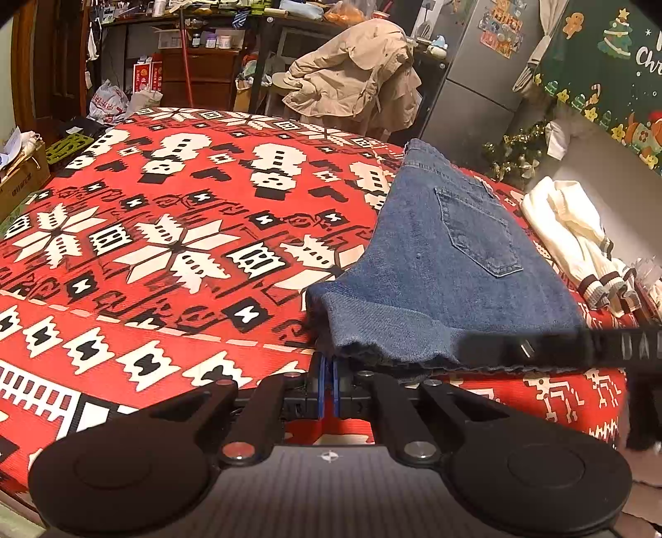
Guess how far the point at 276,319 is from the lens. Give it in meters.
The depth is 0.204 m.

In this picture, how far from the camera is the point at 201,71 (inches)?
51.9 in from the camera.

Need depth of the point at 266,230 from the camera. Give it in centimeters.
26.2 cm, roughly.

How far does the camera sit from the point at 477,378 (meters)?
It's 0.214 m away.

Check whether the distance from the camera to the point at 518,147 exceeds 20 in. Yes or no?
Yes.

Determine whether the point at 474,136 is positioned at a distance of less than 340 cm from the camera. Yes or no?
Yes.

